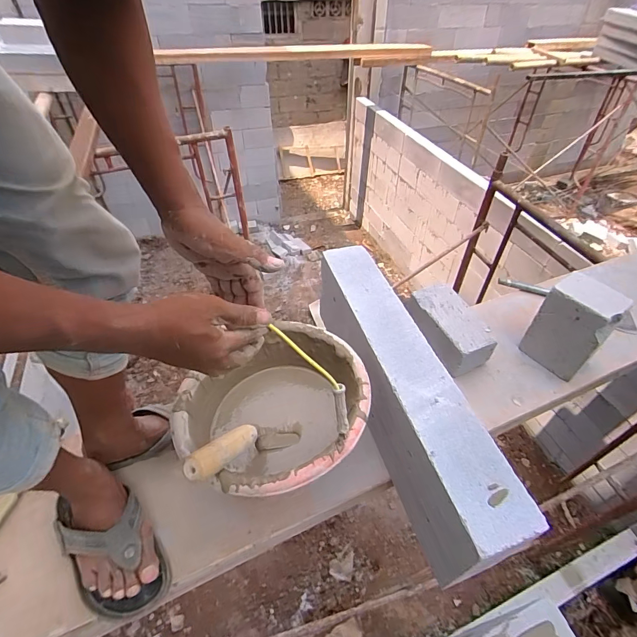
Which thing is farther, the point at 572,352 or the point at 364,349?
the point at 572,352

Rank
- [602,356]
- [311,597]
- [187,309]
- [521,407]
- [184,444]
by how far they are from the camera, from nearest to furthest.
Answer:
[187,309] → [184,444] → [521,407] → [602,356] → [311,597]

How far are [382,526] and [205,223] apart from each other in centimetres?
202.1

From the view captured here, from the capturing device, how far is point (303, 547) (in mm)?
1988

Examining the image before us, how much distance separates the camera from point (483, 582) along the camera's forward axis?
5.960ft

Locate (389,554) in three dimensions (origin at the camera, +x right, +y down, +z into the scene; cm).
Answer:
(36.1, 116.2, 189.4)

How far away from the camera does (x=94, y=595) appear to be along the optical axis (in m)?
0.55

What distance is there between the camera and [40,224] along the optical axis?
375 millimetres

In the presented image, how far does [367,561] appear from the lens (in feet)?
6.26

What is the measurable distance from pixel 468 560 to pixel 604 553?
73.68 inches

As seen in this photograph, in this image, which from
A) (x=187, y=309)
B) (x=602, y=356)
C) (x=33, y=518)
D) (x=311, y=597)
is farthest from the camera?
(x=311, y=597)

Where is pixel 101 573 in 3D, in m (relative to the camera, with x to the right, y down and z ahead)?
(-0.295, 0.350, 0.554)

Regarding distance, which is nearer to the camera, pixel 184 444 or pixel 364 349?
pixel 184 444

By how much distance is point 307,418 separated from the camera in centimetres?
63.9

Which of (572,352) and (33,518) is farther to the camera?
(572,352)

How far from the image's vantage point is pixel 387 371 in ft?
1.94

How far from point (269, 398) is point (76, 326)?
40.9 cm

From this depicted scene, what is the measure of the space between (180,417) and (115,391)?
0.474 feet

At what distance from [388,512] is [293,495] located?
1.57 metres

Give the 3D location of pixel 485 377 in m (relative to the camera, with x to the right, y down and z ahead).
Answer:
(0.377, 0.132, 0.823)

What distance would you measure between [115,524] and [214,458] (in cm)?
22.6

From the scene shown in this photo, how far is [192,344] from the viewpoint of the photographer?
358mm

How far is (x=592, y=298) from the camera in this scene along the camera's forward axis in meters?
0.76
